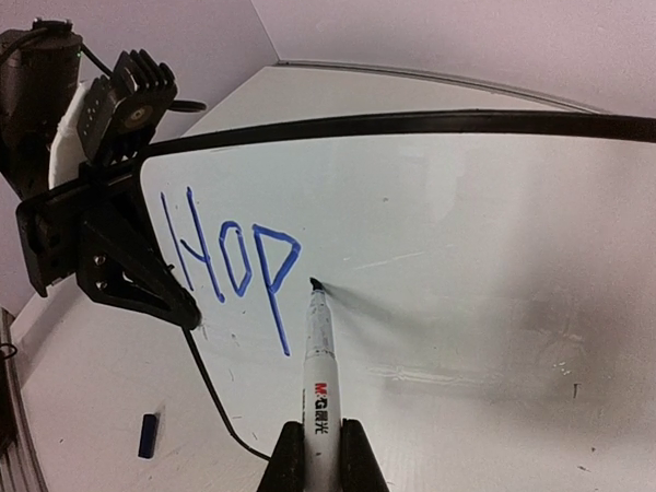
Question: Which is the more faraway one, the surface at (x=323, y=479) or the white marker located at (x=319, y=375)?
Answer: white marker located at (x=319, y=375)

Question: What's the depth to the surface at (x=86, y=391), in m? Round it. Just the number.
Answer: 0.35

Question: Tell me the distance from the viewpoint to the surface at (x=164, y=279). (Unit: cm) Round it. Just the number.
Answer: 18

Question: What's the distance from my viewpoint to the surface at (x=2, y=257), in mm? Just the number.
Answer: 486

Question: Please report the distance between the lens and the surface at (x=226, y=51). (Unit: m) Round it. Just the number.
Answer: 0.66

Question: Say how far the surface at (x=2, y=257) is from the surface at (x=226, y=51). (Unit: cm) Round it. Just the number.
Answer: 57

